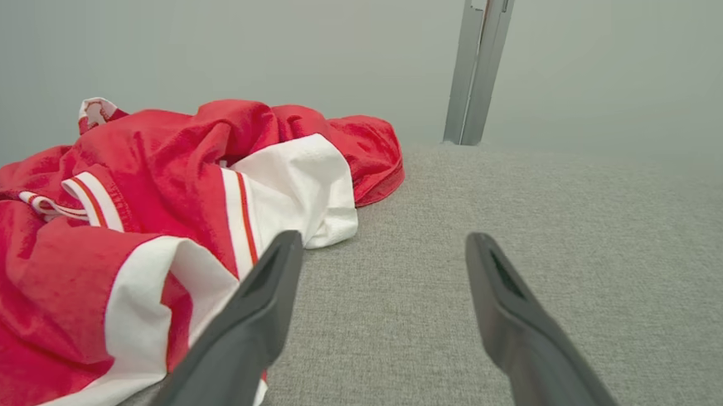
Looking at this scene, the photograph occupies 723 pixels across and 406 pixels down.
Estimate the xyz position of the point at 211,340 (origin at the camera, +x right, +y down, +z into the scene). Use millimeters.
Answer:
(-27, 24, 71)

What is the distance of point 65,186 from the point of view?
0.249 metres

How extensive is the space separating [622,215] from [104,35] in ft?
2.711

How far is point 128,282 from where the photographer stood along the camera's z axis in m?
0.170

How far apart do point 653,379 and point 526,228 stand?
13.2 cm

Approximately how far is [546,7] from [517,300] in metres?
0.702

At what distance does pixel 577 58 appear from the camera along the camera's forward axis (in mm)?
675

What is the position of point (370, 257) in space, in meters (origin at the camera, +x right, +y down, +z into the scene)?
(0.007, 0.037, 0.272)

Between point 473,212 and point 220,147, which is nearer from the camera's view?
point 220,147

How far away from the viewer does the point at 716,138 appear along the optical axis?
28.56 inches

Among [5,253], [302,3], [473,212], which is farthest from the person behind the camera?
[302,3]

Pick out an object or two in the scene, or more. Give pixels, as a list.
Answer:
- garment (114, 229)

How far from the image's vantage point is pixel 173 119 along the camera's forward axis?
31.4 centimetres

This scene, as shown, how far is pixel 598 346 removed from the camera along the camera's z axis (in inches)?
8.49

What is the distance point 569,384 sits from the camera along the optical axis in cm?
6.3

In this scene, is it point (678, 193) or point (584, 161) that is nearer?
point (678, 193)

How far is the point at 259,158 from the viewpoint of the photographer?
276 mm

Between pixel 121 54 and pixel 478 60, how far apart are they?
629mm
